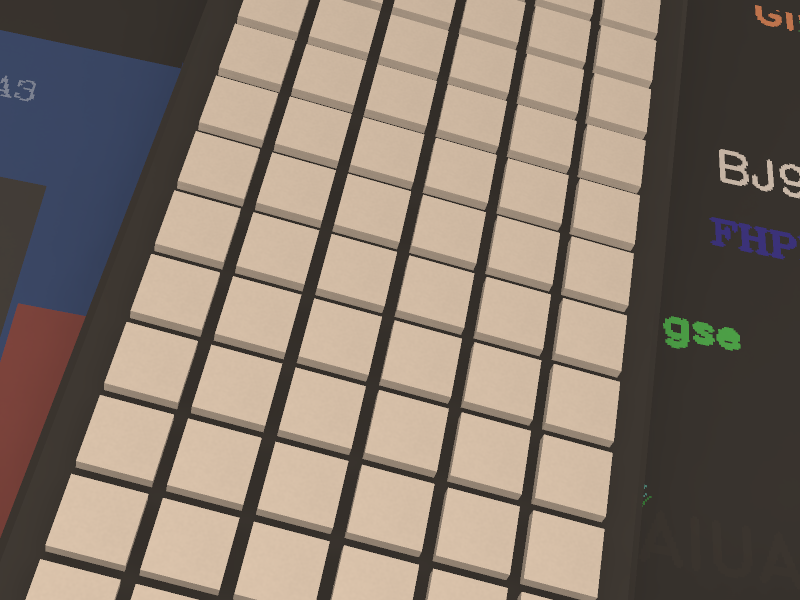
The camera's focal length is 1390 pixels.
depth of the surface at (579, 466)	30.5 cm.
camera depth of the surface at (583, 439)	31.2 cm.
the surface at (145, 309) observed depth	30.4 cm.
distance camera to the surface at (84, 113)	35.2 cm.
camera depth of the surface at (377, 316)	31.6 cm.
the surface at (482, 214) distance to camera	33.8 cm.
